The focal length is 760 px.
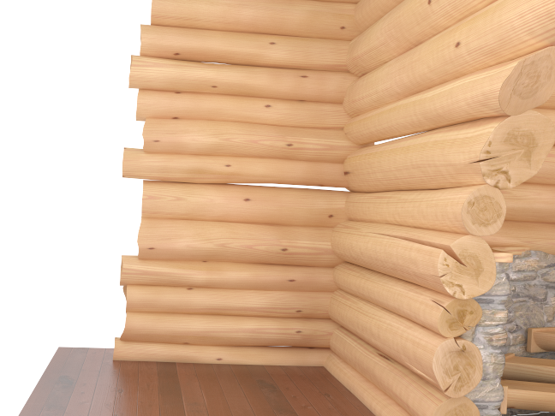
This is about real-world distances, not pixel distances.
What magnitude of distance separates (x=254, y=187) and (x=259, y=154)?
0.38m

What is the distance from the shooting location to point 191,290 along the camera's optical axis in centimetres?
826

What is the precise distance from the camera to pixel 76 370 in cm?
755

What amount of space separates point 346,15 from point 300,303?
10.5ft

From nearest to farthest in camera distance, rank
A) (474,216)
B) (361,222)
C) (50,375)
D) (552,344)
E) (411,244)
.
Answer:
(474,216)
(411,244)
(552,344)
(50,375)
(361,222)

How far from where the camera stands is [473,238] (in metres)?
5.46

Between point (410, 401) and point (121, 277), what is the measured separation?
11.7ft

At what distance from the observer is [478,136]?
524 centimetres

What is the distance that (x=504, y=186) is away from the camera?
5.29 meters

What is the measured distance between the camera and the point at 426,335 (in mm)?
5714

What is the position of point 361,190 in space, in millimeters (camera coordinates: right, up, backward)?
(909, 189, -8276)

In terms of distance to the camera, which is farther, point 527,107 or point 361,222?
point 361,222

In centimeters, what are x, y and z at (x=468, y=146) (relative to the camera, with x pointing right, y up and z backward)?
(132, 42, -534)

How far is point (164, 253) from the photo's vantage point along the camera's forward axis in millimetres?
8137

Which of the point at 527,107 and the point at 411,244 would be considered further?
the point at 411,244

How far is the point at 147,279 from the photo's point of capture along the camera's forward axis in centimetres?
816

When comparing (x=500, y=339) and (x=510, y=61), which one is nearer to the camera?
(x=510, y=61)

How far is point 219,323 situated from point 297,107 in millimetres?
2526

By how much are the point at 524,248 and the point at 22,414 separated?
450 cm

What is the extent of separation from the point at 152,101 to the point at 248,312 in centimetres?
252

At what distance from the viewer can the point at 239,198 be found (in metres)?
8.32

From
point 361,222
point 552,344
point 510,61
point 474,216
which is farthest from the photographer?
point 361,222

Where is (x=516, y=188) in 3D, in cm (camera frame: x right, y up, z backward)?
(212, 17, -688)
